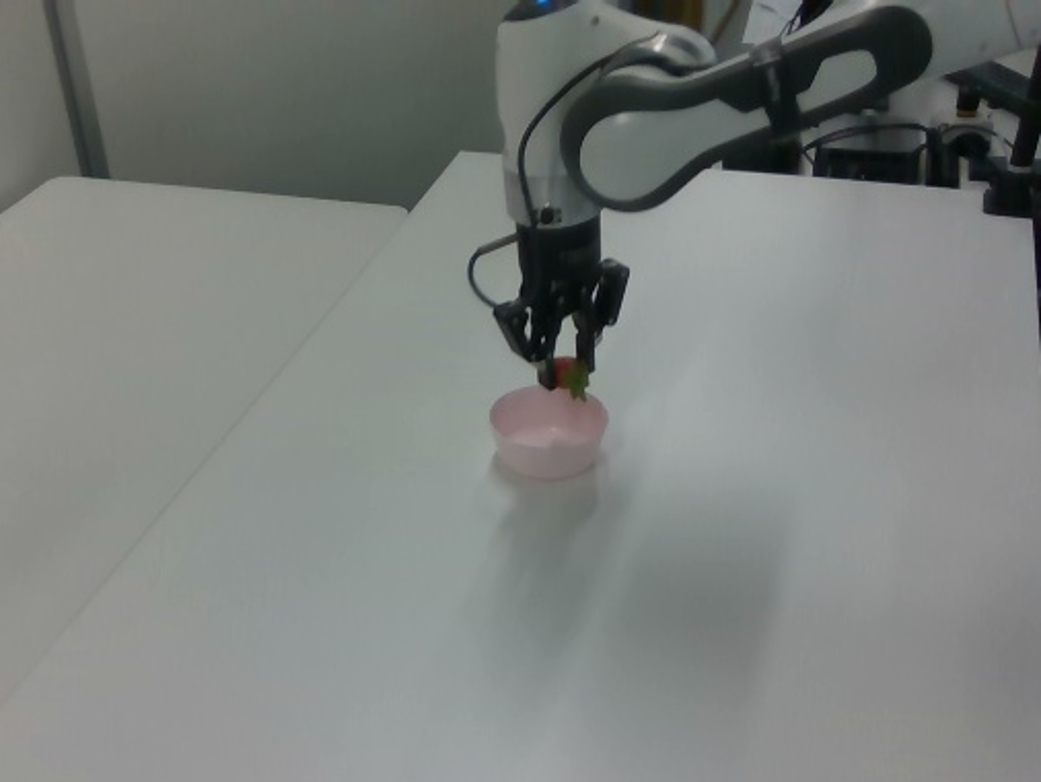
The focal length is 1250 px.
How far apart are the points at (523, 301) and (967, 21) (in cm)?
41.9
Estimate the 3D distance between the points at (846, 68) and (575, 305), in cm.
35.4
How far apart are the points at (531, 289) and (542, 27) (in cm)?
23.5
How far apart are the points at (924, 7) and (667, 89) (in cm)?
17.0
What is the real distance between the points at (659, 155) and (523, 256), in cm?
22.2
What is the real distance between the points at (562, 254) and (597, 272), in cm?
7.3
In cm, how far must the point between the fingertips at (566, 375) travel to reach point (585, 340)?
4.0
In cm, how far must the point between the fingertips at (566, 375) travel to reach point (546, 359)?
5.0
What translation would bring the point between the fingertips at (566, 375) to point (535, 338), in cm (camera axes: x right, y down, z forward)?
-3.4, -3.1, -3.5
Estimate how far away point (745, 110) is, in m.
0.874
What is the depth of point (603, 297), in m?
1.178
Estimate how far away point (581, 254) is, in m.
1.089
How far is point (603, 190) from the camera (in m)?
0.932
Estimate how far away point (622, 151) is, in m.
0.904
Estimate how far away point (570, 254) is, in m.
1.085
